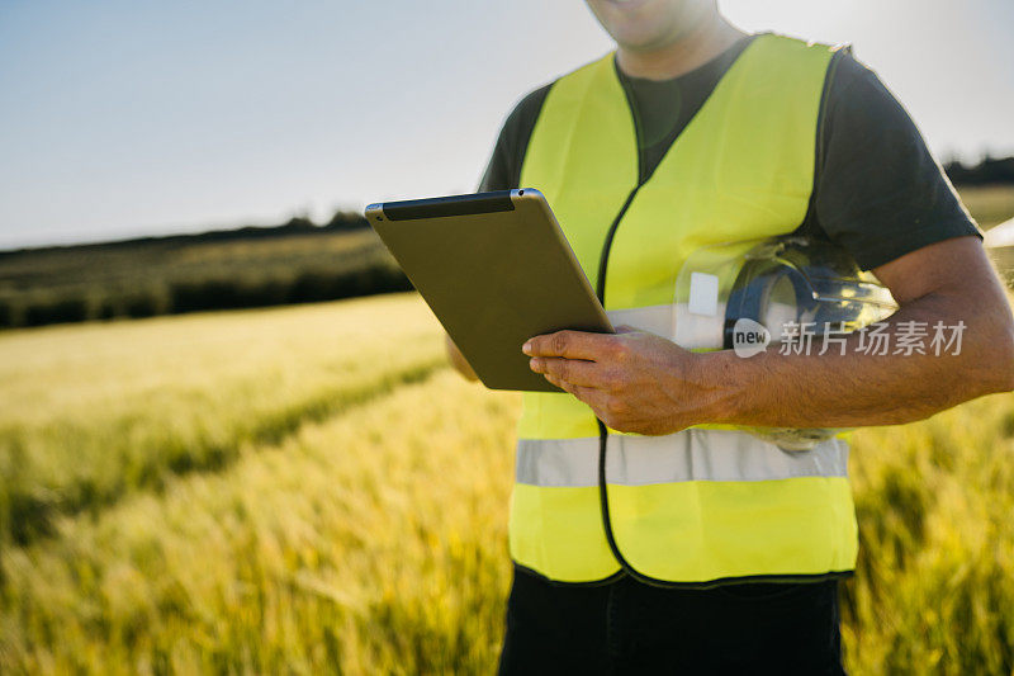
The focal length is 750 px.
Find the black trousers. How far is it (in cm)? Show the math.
Pixel: (672, 629)
Edge pixels: (507, 629), (837, 629)
Span in pixels = 837 - 507 = 330 px
Actual span ≈ 37.3 cm
Depth = focal length × actual span / span in pixels = 750 × 37.3 / 330 = 84.8 cm
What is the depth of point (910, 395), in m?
0.72
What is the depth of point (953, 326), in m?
0.69
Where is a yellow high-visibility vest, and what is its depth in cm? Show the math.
Pixel: (647, 251)
Edge pixels: (669, 582), (757, 38)
Span in pixels = √((757 - 669)² + (582 - 38)²) = 551 px
Actual span ≈ 62.4 cm
Depth = focal length × actual span / span in pixels = 750 × 62.4 / 551 = 84.9 cm
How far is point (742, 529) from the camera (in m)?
0.83
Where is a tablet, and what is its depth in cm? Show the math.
Pixel: (491, 277)
Edge pixels: (384, 203), (610, 332)
Span in pixels = √((610 - 384)² + (332 - 203)²) = 260 px
Actual span ≈ 26.2 cm
Depth = focal length × actual span / span in pixels = 750 × 26.2 / 260 = 75.6 cm
